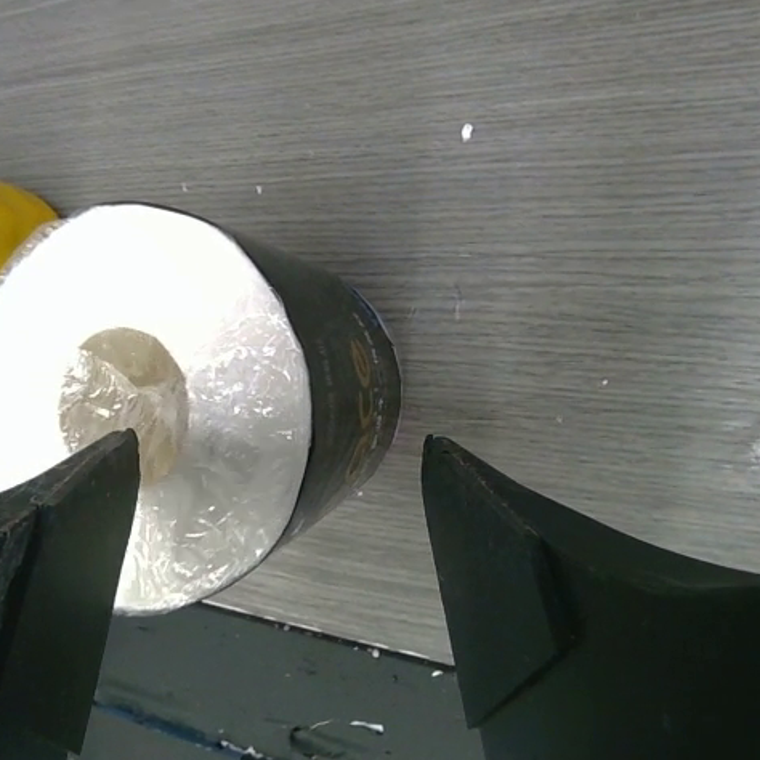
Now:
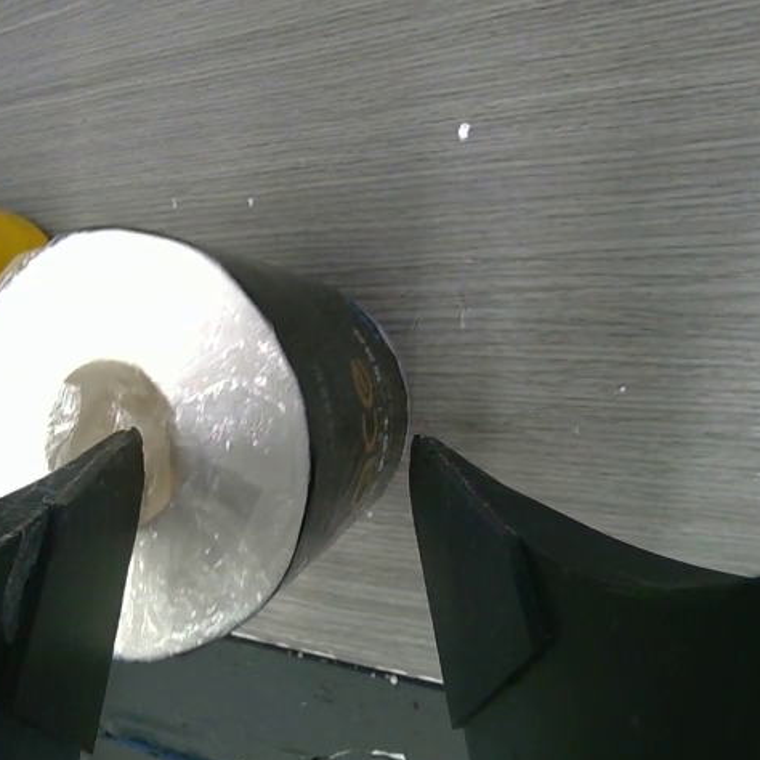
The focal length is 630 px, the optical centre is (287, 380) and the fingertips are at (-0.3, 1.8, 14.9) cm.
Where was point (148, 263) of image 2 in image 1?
[166, 238]
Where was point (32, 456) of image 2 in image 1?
[45, 415]
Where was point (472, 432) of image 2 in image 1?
[461, 418]
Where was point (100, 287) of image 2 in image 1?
[120, 258]
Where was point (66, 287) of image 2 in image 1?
[88, 257]
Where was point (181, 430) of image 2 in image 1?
[192, 395]
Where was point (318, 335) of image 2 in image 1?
[322, 314]
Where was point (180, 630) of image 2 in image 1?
[184, 581]
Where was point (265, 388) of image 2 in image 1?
[272, 357]
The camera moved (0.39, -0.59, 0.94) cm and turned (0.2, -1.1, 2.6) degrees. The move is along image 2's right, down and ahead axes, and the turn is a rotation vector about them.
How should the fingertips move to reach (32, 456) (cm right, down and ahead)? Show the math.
In image 1: (45, 415)
Lens distortion: small
With the camera's turn undone = (45, 415) rotated by (-0.2, 1.1, -2.6) degrees = (61, 428)
Shift in x = 61 − 32 = 29 px
Pixels from centre = 61 − 287 = -226 px
Depth = (focal length × move right − pixels from centre × move ahead) ÷ shift = (630 × 0.39 − (-226) × 0.94) ÷ 29 = (245.7 − (-212.44)) ÷ 29 = 458.14 ÷ 29 = 15.8 cm
Right of the camera = (x − centre x) × depth ÷ focal length = (32 − 287) × 15.8 ÷ 630 = -6.4 cm
Down from the camera = (y − centre y) × depth ÷ focal length = (456 − 380) × 15.8 ÷ 630 = 1.9 cm
Offset = (right, down, depth) − fingertips = (-6.4, 1.9, 15.8) − (-0.3, 1.8, 14.9) = (-6.1, 0.1, 0.9) cm
If I closed now, would that point be between the fingertips? no
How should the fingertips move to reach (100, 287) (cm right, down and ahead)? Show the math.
In image 1: (120, 258)
Lens distortion: small
With the camera's turn undone = (120, 258) rotated by (-0.2, 1.1, -2.6) degrees = (128, 268)
Shift in x = 128 − 100 = 28 px
Pixels from centre = 128 − 287 = -159 px
Depth = (focal length × move right − pixels from centre × move ahead) ÷ shift = (630 × 0.39 − (-159) × 0.94) ÷ 28 = (245.7 − (-149.46)) ÷ 28 = 395.16 ÷ 28 = 14.1 cm
Right of the camera = (x − centre x) × depth ÷ focal length = (100 − 287) × 14.1 ÷ 630 = -4.2 cm
Down from the camera = (y − centre y) × depth ÷ focal length = (287 − 380) × 14.1 ÷ 630 = -2.1 cm
Offset = (right, down, depth) − fingertips = (-4.2, -2.1, 14.1) − (-0.3, 1.8, 14.9) = (-3.9, -3.9, -0.8) cm
If I closed now, would that point be between the fingertips? no
